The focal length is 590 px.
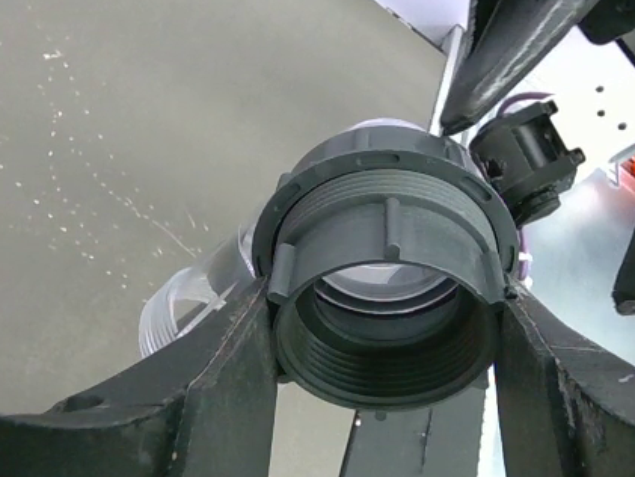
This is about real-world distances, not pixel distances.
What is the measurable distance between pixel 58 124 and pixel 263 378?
358 millimetres

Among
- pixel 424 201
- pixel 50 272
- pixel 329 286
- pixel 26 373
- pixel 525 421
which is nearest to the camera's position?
pixel 525 421

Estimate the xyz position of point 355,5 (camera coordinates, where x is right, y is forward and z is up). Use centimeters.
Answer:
(4.3, 66.1, 26.6)

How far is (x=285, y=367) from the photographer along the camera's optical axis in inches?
5.50

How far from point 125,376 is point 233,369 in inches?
0.65

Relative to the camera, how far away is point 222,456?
3.72 inches

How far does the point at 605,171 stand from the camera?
2.573ft

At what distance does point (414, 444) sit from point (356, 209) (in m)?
0.363

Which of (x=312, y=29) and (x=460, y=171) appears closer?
(x=460, y=171)

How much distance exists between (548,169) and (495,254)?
350 millimetres

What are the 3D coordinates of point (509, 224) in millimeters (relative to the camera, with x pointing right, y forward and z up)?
(47, 139, 3)

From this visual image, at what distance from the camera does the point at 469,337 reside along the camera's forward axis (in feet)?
0.456

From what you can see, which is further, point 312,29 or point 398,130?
point 312,29

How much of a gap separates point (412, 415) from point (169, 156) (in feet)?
0.891

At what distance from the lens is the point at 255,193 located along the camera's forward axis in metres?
0.479

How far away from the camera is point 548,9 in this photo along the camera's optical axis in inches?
5.30

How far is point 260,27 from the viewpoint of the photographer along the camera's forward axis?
564mm

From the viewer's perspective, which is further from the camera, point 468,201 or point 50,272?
point 50,272

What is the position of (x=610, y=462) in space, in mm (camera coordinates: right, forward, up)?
(33, 63, -25)

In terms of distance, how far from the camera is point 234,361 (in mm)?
100

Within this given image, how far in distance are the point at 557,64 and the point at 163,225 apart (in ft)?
1.741

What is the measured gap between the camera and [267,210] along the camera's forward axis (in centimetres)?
14.4

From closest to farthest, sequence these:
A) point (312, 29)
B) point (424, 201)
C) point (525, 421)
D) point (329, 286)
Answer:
1. point (525, 421)
2. point (424, 201)
3. point (329, 286)
4. point (312, 29)
